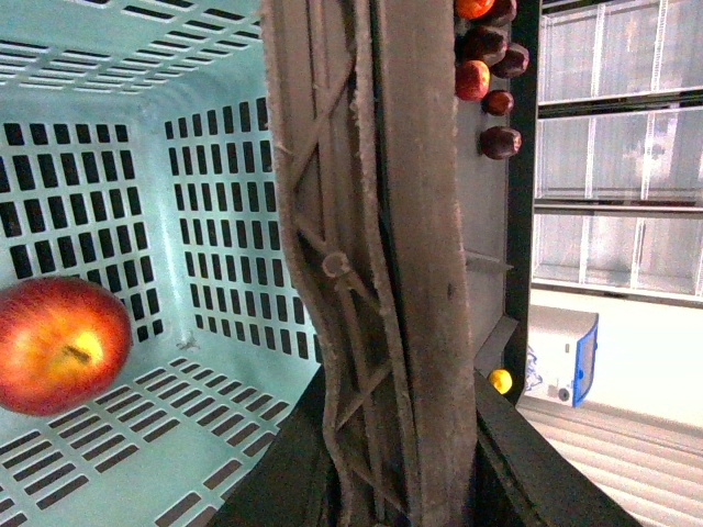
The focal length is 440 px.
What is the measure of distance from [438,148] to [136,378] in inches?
13.30

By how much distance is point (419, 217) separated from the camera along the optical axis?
0.226 feet

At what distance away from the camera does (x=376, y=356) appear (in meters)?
0.072

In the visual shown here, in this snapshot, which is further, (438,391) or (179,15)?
(179,15)

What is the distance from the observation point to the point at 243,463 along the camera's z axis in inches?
10.35

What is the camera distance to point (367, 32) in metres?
0.065

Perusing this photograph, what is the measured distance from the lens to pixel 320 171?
0.071 m

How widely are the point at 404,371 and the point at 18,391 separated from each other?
26.2 centimetres

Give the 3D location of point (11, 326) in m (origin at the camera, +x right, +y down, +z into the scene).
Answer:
(-0.183, 0.032, 0.234)

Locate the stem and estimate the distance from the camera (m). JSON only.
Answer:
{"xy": [79, 355], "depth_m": 0.256}

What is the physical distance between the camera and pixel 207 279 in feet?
1.144

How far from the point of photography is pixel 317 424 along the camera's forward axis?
0.073 m

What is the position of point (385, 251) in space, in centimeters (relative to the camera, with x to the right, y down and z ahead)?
(0.5, -0.3, 7.1)

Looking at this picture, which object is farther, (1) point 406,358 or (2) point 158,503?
(2) point 158,503

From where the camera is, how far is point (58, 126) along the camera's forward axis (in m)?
0.279

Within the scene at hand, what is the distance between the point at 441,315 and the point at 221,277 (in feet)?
0.965

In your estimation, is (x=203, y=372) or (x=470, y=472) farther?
(x=203, y=372)

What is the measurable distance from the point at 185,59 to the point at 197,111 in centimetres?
5.5
